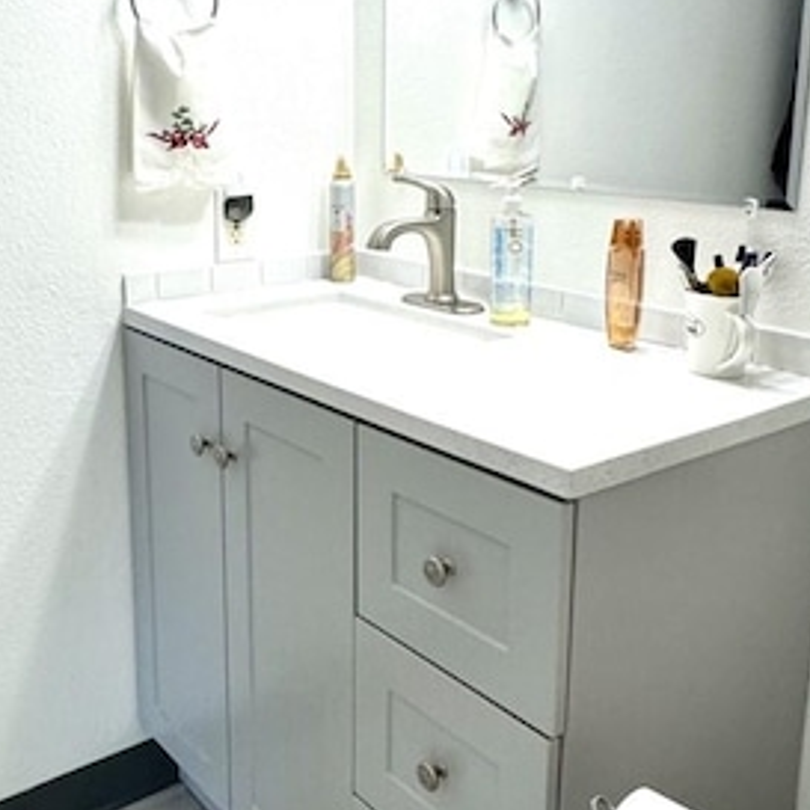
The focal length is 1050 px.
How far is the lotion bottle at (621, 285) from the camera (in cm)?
144.5
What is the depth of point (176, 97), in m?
1.68
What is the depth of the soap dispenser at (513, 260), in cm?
157.4
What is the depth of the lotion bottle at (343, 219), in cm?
190.7
